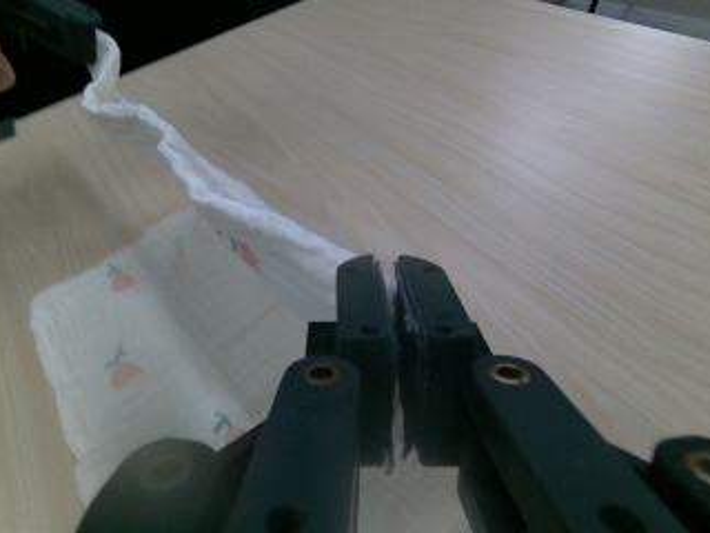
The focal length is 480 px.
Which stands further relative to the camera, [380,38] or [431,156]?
[380,38]

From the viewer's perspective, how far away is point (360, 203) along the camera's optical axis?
1.070ft

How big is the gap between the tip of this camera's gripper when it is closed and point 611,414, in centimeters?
15.3

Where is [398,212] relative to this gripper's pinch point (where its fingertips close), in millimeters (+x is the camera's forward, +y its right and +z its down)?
(203, 22, -42)

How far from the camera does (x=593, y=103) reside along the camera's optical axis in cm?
36.9

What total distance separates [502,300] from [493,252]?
0.118 ft

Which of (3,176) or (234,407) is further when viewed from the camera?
(3,176)

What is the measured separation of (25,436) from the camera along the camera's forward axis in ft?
0.79

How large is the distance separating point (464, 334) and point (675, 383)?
191mm

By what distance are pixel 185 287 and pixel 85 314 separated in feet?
0.21

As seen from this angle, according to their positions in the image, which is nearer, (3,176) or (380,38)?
(3,176)

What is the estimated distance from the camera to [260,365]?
24.9 centimetres

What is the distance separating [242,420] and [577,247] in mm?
203

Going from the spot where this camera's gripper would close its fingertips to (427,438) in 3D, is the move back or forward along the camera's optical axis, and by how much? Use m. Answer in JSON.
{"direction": "back", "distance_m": 0.036}

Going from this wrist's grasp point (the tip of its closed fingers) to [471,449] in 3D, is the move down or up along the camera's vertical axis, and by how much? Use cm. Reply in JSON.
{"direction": "down", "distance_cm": 2.1}

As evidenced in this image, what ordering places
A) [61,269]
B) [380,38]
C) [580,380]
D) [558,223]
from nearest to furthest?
[580,380] < [558,223] < [61,269] < [380,38]

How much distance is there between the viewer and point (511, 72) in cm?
41.8

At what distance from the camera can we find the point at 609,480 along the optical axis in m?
0.05

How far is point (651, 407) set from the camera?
20.9 centimetres

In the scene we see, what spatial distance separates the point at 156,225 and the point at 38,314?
0.09 meters

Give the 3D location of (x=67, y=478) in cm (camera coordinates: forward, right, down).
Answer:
(22.1, -13.4, 9.9)

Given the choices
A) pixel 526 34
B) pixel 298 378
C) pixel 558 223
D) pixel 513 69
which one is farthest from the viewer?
pixel 526 34

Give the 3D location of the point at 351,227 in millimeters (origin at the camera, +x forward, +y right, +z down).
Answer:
(311, -2, -25)

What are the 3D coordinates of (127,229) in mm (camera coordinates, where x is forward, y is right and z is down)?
(343, -164, -26)

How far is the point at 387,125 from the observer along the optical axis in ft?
1.27

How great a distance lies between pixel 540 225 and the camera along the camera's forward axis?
11.41 inches

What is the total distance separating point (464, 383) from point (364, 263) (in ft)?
0.13
